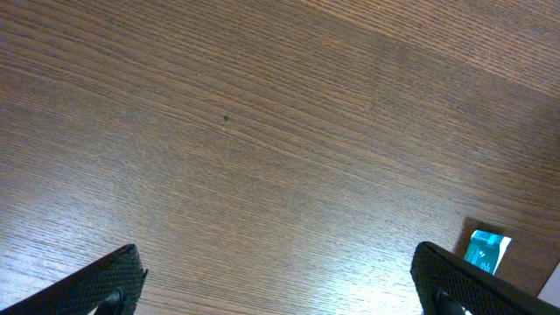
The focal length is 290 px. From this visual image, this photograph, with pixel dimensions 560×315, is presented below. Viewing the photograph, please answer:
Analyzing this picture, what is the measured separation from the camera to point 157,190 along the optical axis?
0.220 meters

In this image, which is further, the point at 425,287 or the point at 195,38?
the point at 195,38

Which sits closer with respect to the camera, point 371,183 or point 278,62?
point 278,62

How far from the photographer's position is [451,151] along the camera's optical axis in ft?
0.726

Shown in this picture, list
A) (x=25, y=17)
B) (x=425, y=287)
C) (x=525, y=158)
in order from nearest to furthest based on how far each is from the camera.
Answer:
(x=425, y=287)
(x=25, y=17)
(x=525, y=158)

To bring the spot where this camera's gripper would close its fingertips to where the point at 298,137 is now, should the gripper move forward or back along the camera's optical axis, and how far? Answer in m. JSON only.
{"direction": "forward", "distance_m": 0.120}

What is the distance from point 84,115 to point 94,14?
0.071 m

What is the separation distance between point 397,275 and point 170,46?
0.843 feet

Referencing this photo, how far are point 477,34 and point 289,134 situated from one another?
0.154 meters

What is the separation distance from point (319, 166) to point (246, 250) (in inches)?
3.62

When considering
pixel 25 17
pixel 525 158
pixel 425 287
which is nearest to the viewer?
pixel 425 287

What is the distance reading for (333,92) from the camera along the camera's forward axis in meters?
0.209

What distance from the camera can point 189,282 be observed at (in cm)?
23.9

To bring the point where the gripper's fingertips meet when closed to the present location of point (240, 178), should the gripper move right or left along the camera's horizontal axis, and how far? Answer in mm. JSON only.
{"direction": "left", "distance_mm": 31}

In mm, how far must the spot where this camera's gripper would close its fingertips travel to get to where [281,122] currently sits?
132

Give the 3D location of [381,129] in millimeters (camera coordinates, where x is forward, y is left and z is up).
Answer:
(216, -76, 22)

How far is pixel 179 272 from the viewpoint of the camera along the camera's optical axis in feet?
0.776

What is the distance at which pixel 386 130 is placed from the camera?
216mm

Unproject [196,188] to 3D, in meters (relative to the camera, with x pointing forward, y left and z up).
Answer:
(0.221, 0.066, -0.023)

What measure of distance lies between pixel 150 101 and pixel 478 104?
245mm

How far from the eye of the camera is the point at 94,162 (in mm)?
214

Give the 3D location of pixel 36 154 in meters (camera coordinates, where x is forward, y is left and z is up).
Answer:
(0.211, 0.184, 0.003)

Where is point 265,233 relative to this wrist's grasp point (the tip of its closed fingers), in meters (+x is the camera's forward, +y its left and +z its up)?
(0.136, 0.012, -0.027)

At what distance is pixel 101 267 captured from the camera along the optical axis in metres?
0.075

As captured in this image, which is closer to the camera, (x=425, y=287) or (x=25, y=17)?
(x=425, y=287)

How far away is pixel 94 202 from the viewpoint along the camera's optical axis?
0.724ft

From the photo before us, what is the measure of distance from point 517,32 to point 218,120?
227mm
